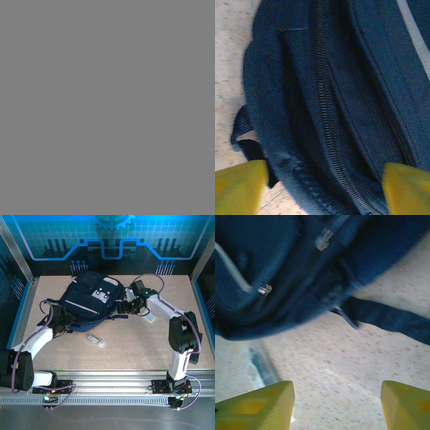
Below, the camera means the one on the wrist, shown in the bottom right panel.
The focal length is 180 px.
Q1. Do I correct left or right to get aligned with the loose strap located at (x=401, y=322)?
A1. Right.

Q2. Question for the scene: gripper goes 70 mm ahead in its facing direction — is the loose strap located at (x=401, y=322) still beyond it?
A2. Yes.

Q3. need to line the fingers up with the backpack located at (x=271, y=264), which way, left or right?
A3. Left.

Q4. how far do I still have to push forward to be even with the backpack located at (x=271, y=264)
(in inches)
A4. Around 4 in.

